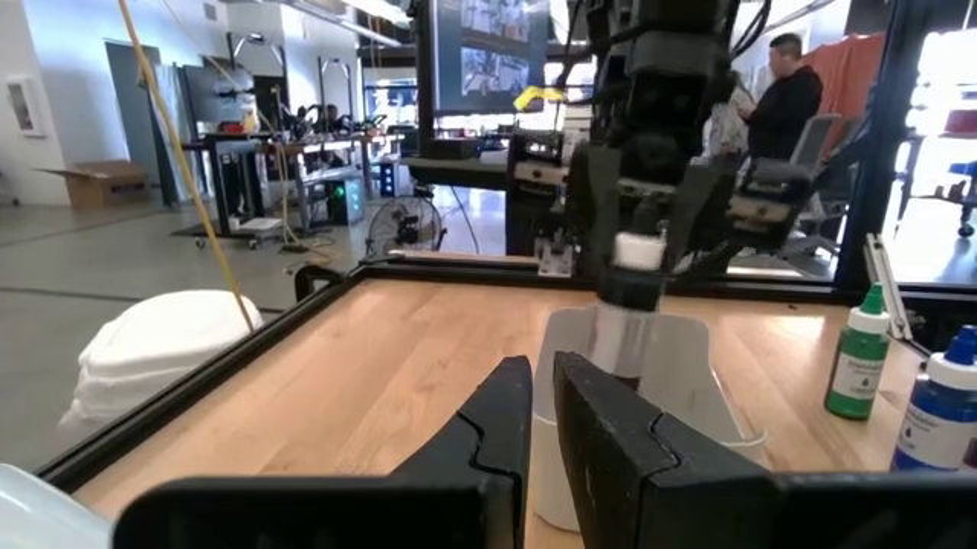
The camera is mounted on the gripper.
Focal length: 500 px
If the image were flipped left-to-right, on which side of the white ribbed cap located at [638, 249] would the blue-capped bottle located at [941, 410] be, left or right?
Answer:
Left
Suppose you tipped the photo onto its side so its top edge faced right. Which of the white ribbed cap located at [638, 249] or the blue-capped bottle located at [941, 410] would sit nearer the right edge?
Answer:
The white ribbed cap
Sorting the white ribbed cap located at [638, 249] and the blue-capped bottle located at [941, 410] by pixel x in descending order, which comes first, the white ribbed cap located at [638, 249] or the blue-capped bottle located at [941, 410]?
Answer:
The blue-capped bottle
